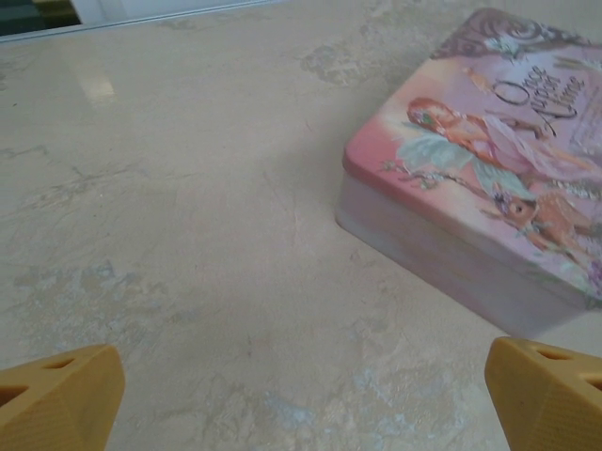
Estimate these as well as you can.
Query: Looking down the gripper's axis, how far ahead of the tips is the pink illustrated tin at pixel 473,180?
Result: About 14.9cm.
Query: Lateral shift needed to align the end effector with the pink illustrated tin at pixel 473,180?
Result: 10.9cm right.
